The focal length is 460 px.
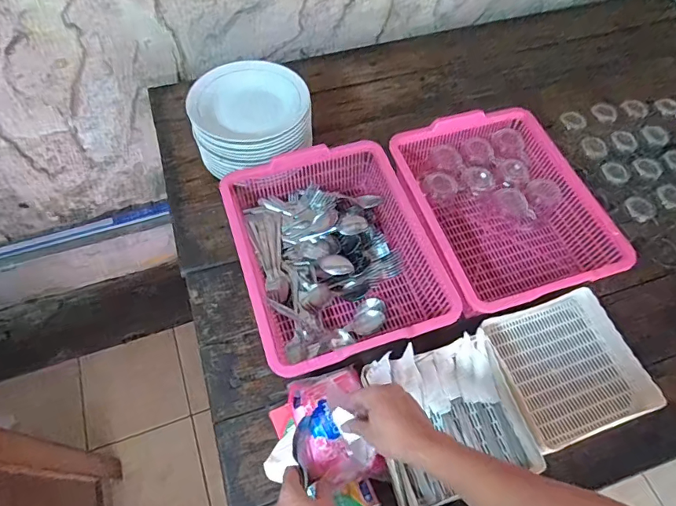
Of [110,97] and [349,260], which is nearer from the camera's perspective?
[349,260]

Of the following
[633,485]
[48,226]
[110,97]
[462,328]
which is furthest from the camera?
[48,226]

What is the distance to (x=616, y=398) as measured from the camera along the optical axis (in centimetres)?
73.0

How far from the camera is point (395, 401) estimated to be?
56.7 centimetres

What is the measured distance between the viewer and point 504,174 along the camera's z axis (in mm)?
871

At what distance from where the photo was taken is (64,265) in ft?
5.002

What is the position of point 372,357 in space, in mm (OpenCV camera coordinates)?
(57, 170, 745)

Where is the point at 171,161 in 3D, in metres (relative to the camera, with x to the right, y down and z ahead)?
(-0.351, -0.194, 0.967)

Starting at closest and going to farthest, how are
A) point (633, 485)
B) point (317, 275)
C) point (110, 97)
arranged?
1. point (317, 275)
2. point (110, 97)
3. point (633, 485)

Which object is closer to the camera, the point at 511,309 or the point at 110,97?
the point at 511,309

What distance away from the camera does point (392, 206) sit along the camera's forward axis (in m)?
0.846

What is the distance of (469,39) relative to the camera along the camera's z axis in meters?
1.144

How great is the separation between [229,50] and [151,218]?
0.623m

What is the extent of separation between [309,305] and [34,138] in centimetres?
89.2

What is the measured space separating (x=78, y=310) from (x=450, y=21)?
1.515 metres

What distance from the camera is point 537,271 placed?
2.854 ft

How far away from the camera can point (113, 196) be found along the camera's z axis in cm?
141.9

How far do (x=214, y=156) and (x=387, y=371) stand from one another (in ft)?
1.617

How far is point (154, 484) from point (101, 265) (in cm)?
73.6

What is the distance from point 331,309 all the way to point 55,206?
1.041 metres

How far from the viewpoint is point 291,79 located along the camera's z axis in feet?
2.884

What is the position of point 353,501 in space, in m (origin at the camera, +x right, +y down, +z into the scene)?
(0.022, 0.351, 0.645)

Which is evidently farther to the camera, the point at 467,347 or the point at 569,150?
the point at 569,150
